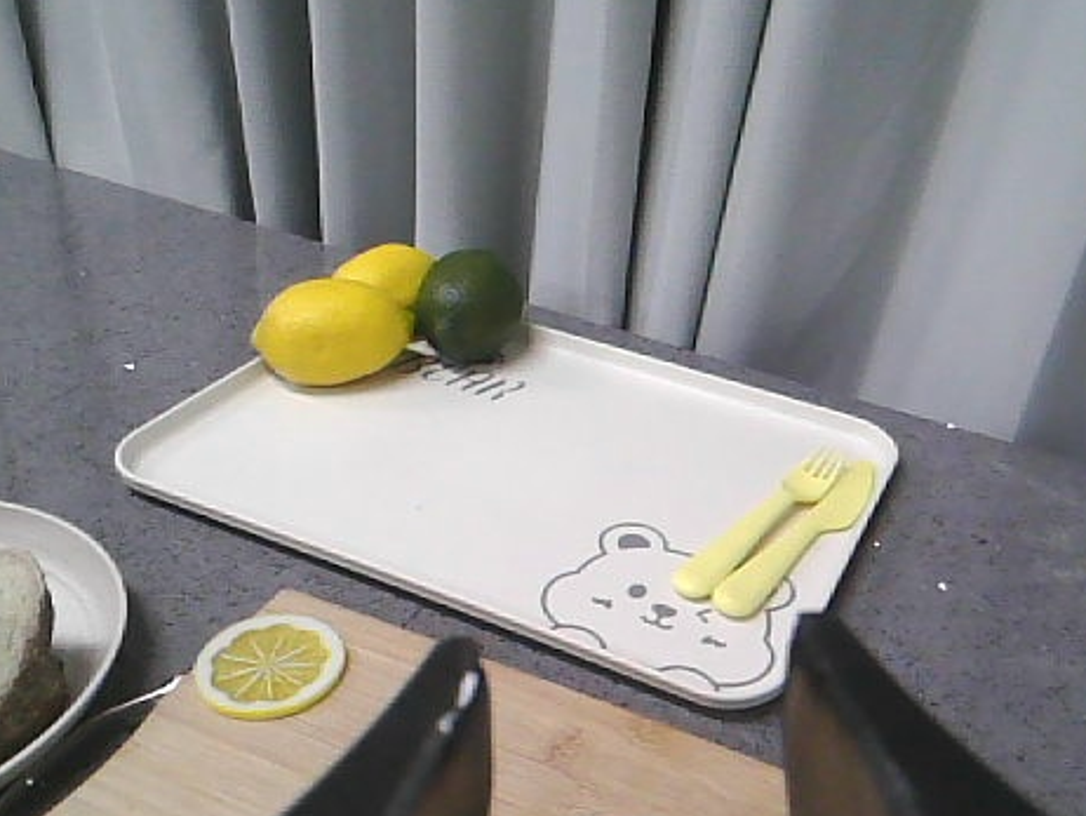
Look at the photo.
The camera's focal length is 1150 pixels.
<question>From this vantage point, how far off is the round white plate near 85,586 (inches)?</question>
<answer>Around 20.1 in.</answer>
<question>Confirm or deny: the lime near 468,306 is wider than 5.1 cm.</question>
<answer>Yes.</answer>
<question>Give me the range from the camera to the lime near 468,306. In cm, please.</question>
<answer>70.3 cm from the camera.</answer>
